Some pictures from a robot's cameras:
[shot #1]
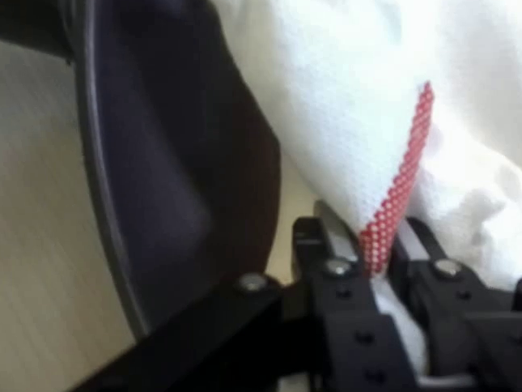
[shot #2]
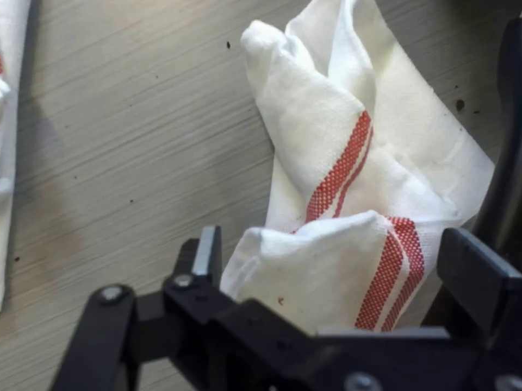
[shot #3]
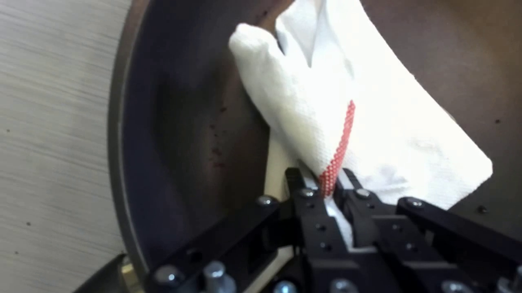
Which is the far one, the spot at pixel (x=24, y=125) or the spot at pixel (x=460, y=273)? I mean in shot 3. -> The spot at pixel (x=24, y=125).
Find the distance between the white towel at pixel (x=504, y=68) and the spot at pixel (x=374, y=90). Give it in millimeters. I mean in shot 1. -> 38 mm.
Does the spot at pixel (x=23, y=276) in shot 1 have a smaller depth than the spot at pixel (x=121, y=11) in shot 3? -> No.
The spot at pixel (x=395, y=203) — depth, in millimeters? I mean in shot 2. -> 197 mm.
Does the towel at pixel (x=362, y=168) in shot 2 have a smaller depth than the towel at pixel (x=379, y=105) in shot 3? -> No.
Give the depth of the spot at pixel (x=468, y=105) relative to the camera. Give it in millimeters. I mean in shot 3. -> 180 mm.
